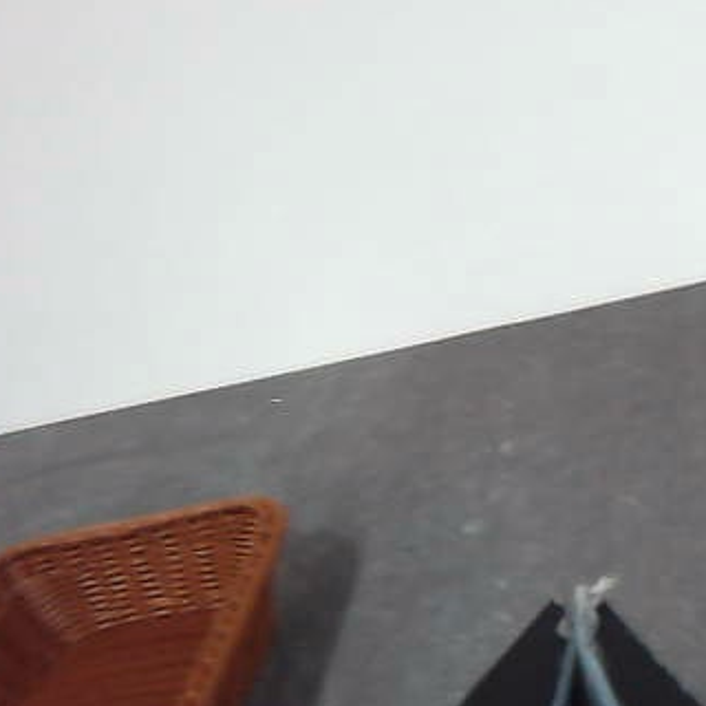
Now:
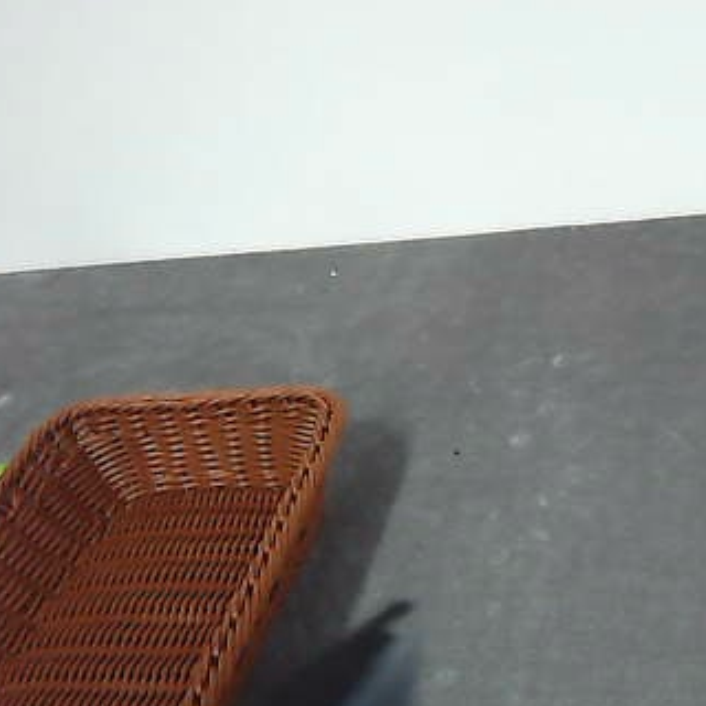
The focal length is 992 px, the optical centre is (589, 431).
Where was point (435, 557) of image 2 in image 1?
[394, 655]
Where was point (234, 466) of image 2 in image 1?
[178, 591]
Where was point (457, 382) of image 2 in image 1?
[407, 482]
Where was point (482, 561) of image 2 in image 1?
[442, 652]
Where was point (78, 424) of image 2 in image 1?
[12, 568]
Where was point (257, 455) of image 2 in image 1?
[200, 576]
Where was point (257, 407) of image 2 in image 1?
[195, 524]
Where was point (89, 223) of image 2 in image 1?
[29, 383]
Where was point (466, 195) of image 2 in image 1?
[404, 306]
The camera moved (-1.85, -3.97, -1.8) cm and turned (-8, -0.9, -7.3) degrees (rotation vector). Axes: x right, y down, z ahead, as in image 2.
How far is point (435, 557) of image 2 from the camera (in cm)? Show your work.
In image 1: (394, 655)
Lens distortion: small
Corrected for the turn = (394, 655) rotated by (8, 0.9, 7.3) degrees = (396, 488)
Shift in y = 488 − 557 = -69 px
Pixels from centre = 488 − 431 = 57 px
Depth = (focal length × move down − pixels from centre × move ahead) ÷ shift = (992 × (-3.97) − 57 × (-1.8)) ÷ (-69) = (-3938.24 − (-102.6)) ÷ (-69) = -3835.64 ÷ (-69) = 55.6 cm
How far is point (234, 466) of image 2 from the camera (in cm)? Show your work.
In image 1: (178, 591)
Lens distortion: small
Corrected for the turn = (178, 591) rotated by (8, 0.9, 7.3) degrees = (192, 399)
Shift in y = 399 − 466 = -67 px
Pixels from centre = 399 − 431 = -32 px
Depth = (focal length × move down − pixels from centre × move ahead) ÷ shift = (992 × (-3.97) − (-32) × (-1.8)) ÷ (-67) = (-3938.24 − 57.6) ÷ (-67) = -3995.84 ÷ (-67) = 59.6 cm
